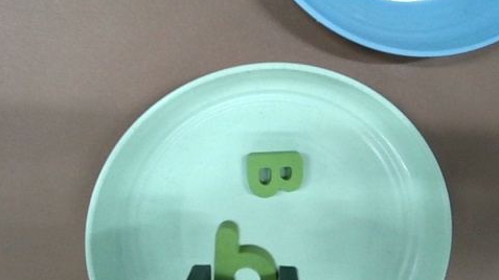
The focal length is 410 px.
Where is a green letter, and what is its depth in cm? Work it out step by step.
Position in the image: (234, 256)
Edges: (214, 265), (275, 265)
Apparent size = 275 - 214 = 61 px
Actual size: about 2.3 cm
Distance = focal length * actual size / apparent size = 410 * 2.3 / 61 = 15.5 cm
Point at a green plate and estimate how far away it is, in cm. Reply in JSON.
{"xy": [318, 181], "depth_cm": 23.4}
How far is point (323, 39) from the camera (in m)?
0.227
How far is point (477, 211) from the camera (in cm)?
25.2
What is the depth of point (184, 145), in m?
0.222
